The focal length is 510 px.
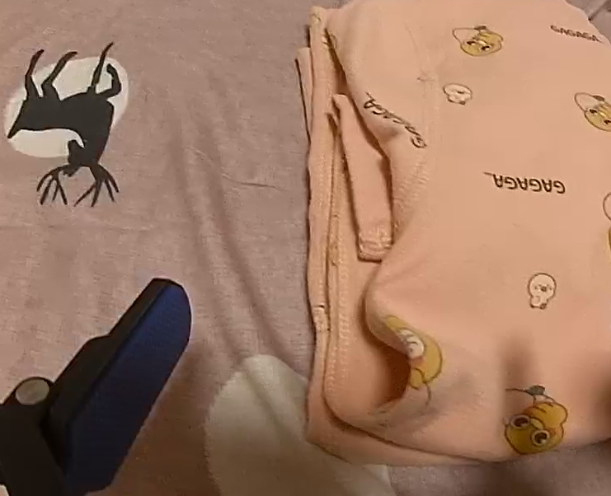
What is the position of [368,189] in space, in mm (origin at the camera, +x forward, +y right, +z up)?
(167, 21, 19)

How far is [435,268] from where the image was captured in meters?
0.144

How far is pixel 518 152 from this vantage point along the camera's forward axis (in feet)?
0.559

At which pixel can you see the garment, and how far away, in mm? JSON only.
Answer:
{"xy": [490, 227], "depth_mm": 153}

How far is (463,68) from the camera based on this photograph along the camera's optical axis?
195 millimetres

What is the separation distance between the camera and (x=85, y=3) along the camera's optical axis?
0.248 metres

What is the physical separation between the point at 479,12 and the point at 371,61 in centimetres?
7.7

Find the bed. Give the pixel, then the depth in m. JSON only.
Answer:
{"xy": [209, 63], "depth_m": 0.227}

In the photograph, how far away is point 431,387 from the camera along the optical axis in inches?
4.72

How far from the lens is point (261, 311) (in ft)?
0.558

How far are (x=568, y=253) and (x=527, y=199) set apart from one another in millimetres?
24

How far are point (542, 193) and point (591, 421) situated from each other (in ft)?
0.270

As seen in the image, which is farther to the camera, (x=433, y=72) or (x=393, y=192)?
(x=433, y=72)

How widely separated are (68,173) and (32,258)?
0.040m

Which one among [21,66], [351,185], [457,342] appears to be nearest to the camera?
[457,342]

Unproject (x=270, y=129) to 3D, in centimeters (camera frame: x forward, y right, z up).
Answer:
(20.9, -1.5, 4.9)

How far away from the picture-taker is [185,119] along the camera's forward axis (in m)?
0.209

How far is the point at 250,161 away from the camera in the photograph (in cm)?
20.0

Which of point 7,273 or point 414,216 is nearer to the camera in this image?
point 414,216
